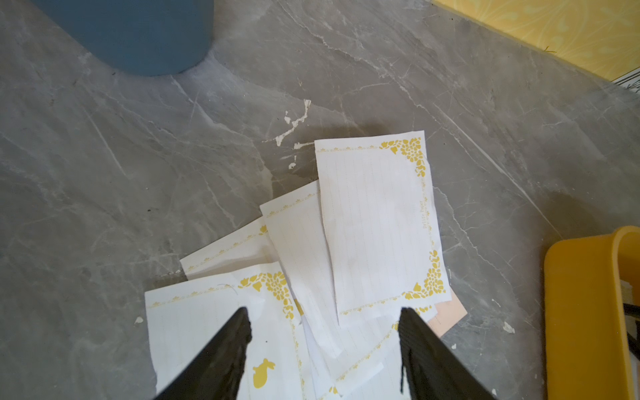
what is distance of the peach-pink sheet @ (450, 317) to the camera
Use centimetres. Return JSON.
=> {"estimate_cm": 19.9}
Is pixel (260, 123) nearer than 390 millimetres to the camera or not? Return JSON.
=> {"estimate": true}
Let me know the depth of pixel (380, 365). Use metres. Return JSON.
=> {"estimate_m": 0.175}
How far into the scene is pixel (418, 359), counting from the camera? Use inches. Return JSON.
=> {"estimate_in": 3.1}
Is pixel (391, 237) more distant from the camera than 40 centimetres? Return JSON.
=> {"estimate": false}
